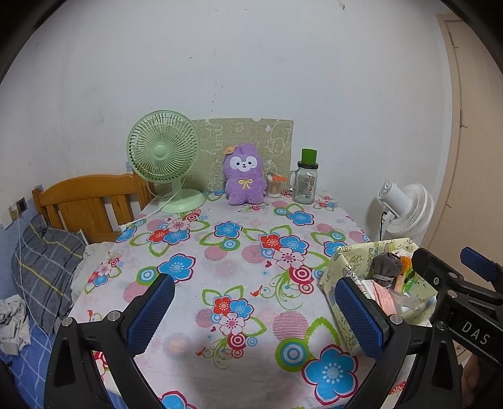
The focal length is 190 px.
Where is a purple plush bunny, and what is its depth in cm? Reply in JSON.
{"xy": [245, 186], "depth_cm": 61.8}
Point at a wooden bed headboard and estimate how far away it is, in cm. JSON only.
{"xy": [90, 212], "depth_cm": 69.7}
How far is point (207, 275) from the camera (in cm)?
36.3
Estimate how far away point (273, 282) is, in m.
0.350
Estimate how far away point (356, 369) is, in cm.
18.5
